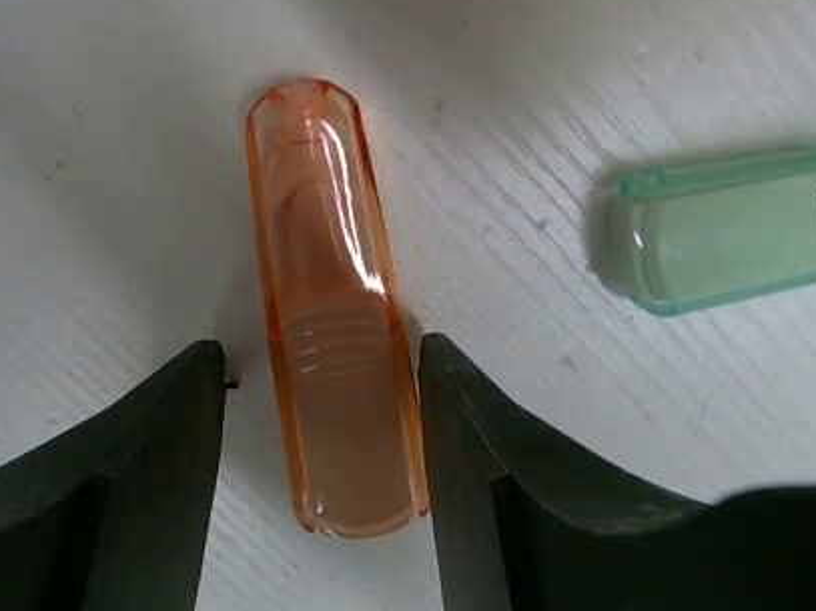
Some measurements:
Operator: A box must be placed so both the orange translucent capsule at (333, 335) and the pale green capsule at (786, 221) are to its left in the image. Which one should it sit just beside, the pale green capsule at (786, 221) or the orange translucent capsule at (333, 335)?
Robot: the pale green capsule
Operator: A curtain is lowered over the photo from its top edge. Which of the pale green capsule at (786, 221) or the orange translucent capsule at (333, 335) gets covered first?
Robot: the pale green capsule
Operator: For the orange translucent capsule at (333, 335) to have a larger x coordinate than the pale green capsule at (786, 221), which way must the x-axis increase across the image: left or right?
Robot: left
